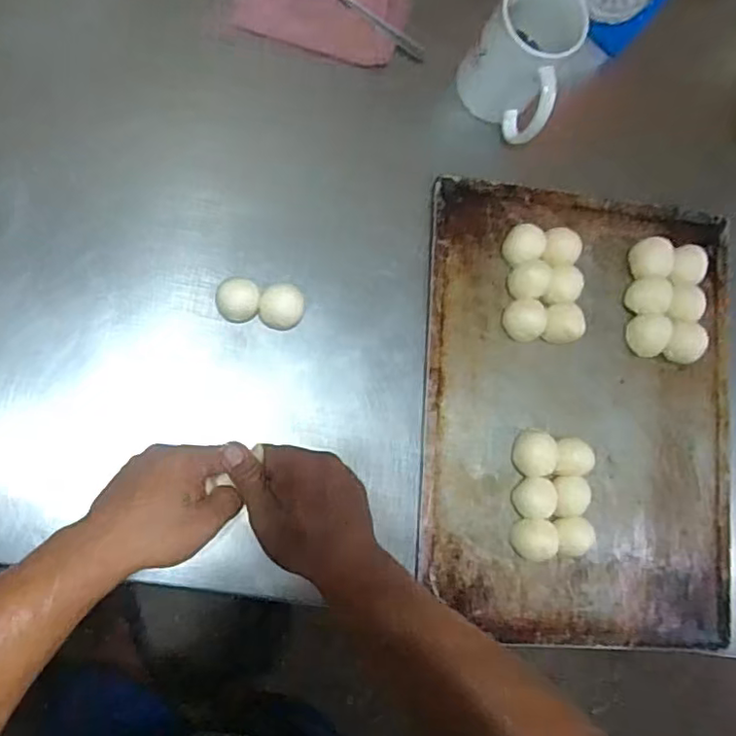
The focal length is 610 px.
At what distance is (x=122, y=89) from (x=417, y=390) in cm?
40.1

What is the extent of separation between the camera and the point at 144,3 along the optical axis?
596mm

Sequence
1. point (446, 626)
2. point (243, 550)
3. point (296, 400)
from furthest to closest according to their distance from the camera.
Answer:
point (296, 400) > point (243, 550) > point (446, 626)

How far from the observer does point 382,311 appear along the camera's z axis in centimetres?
60.7

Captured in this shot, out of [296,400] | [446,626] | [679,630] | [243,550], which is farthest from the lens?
[679,630]

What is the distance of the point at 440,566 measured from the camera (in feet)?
1.870

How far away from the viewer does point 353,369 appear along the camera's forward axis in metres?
0.590

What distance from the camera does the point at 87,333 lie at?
1.712 feet

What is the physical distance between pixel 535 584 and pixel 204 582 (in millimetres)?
318

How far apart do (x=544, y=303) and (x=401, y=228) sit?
0.160 m

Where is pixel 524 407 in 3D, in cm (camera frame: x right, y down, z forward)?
(15.1, 4.4, 63.0)

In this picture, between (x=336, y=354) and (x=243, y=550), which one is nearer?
(x=243, y=550)

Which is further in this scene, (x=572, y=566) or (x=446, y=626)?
(x=572, y=566)

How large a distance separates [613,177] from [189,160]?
0.688 m

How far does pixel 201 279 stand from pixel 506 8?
35.6cm

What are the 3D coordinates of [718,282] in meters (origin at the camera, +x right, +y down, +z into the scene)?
(0.359, -0.082, 0.709)

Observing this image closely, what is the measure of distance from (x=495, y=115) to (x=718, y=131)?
40.0 cm

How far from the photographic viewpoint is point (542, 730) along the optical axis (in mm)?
369

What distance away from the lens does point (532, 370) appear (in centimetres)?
64.1

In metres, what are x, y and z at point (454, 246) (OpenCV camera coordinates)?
(0.081, -0.116, 0.637)

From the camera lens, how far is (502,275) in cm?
64.6

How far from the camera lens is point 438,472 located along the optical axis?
23.23 inches
